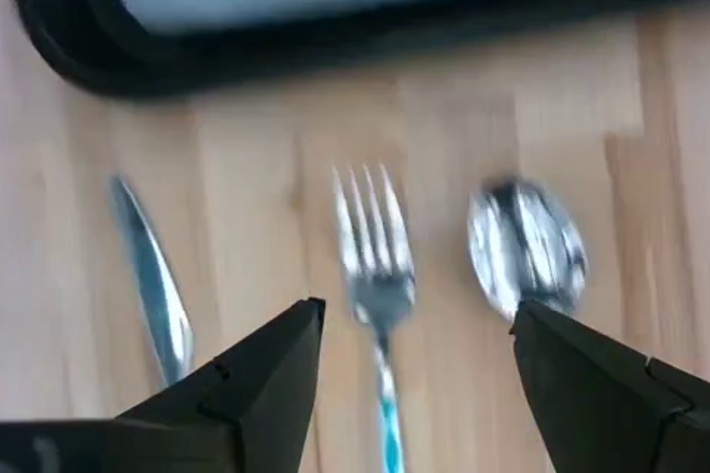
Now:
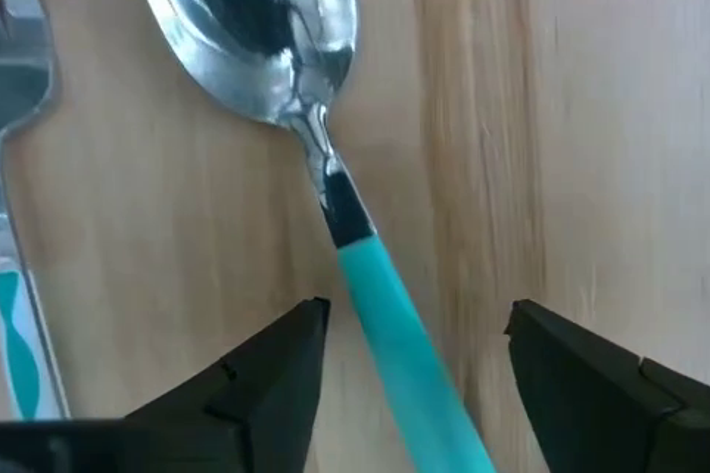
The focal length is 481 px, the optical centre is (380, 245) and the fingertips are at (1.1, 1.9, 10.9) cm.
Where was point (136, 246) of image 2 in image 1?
[448, 388]
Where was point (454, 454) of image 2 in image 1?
out of view
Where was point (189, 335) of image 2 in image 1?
[475, 440]
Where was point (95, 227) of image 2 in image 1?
[426, 378]
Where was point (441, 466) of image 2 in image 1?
out of view
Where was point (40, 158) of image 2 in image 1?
[405, 341]
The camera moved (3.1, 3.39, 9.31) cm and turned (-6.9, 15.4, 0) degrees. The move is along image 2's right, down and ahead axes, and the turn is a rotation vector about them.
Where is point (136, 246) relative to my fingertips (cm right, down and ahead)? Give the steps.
Same point in image 1: (448, 388)
Lens distortion: small
Corrected for the turn = (448, 388) rotated by (6.9, -15.4, 0) degrees = (318, 326)
Parallax in x = 318 − 136 = 182 px
Pixels from centre = 318 − 380 = -62 px
Depth = (focal length × move right − pixels from centre × move ahead) / parallax = (481 × 3.1 − (-62) × 9.31) / 182 = (1491.1 − (-577.22)) / 182 = 2068.32 / 182 = 11.4 cm
Right of the camera = (x − centre x) × depth / focal length = (136 − 380) × 11.4 / 481 = -5.8 cm
Down from the camera = (y − centre y) × depth / focal length = (246 − 245) × 11.4 / 481 = 0.0 cm
Offset = (right, down, depth) − fingertips = (-5.8, 0.0, 11.4) − (1.1, 1.9, 10.9) = (-6.9, -1.9, 0.5) cm
If I closed now, would that point be between the fingertips? no
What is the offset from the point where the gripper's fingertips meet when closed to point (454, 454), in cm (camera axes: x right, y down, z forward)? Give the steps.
Same point in image 1: out of view, so can't triangulate
Depth by eye ≈ 11.3 cm
Right of the camera = (x − centre x) × depth / focal length = (454 − 380) × 11.3 / 481 = 1.7 cm
Down from the camera = (y − centre y) × depth / focal length = (454 − 245) × 11.3 / 481 = 4.9 cm
Offset = (right, down, depth) − fingertips = (1.7, 4.9, 11.3) − (1.1, 1.9, 10.9) = (0.6, 3.0, 0.4) cm
If I closed now, would that point be between the fingertips? no
